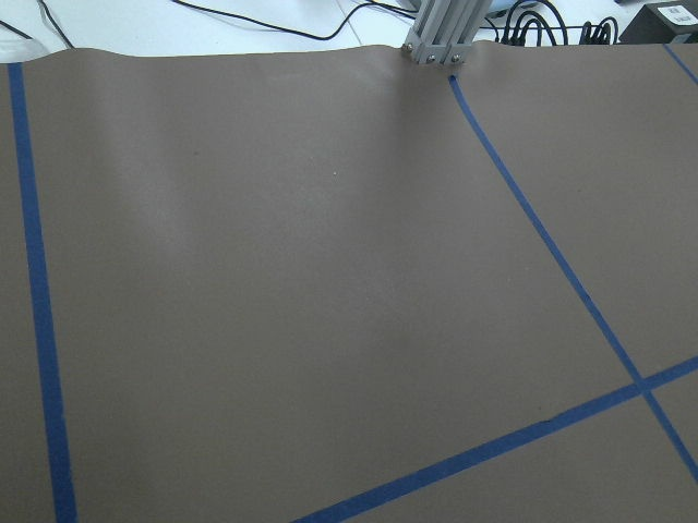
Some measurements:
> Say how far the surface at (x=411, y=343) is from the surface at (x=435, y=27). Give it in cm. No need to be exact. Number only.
32
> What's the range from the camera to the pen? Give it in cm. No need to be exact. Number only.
Can't see any pen.
